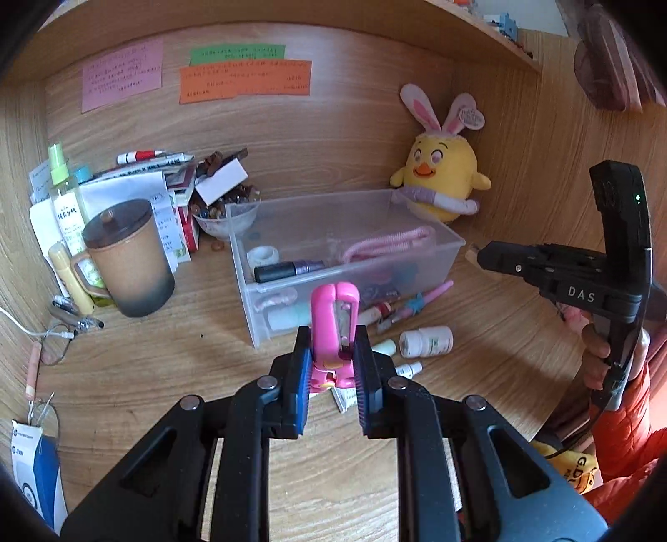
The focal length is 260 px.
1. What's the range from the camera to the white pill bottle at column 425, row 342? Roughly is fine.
22 cm
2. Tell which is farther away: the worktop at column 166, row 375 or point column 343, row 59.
point column 343, row 59
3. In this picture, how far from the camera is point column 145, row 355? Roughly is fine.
20 cm
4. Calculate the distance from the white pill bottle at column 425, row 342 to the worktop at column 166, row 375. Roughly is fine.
25 cm
